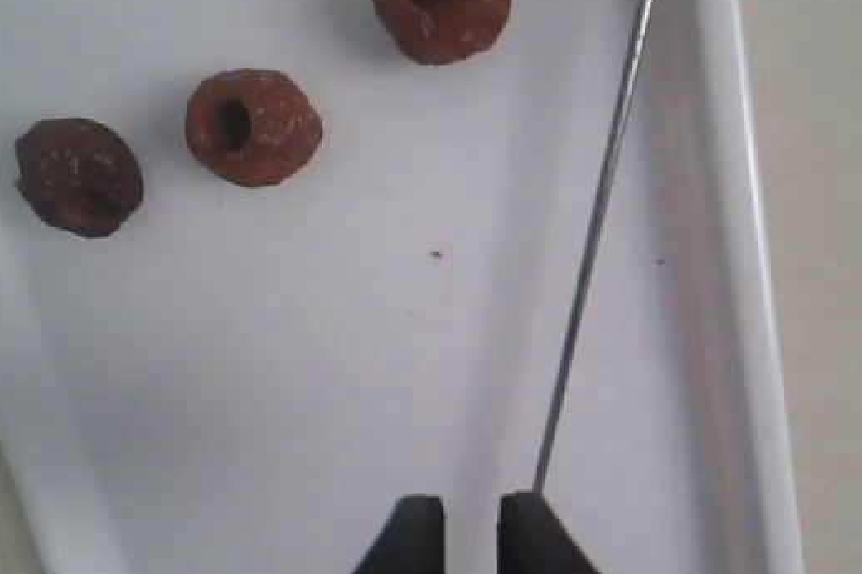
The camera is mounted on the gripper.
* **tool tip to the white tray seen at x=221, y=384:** 104 mm
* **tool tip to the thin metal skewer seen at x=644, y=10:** 99 mm
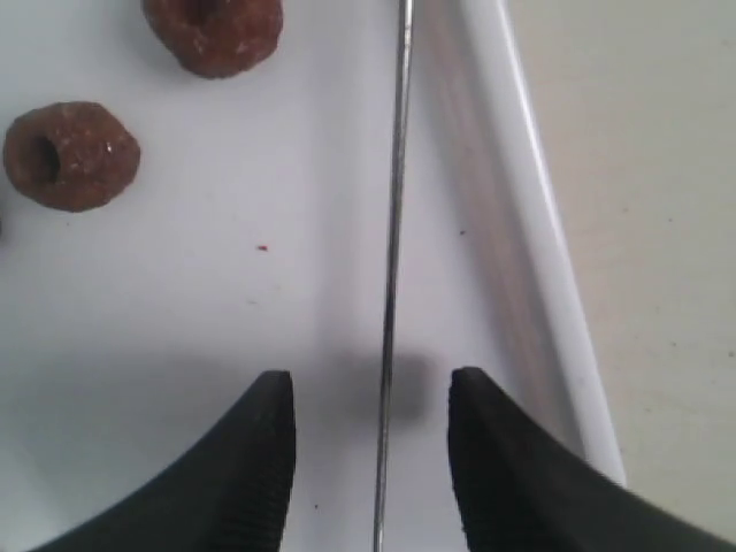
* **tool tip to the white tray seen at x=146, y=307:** 66 mm
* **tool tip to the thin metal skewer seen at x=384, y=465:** 31 mm
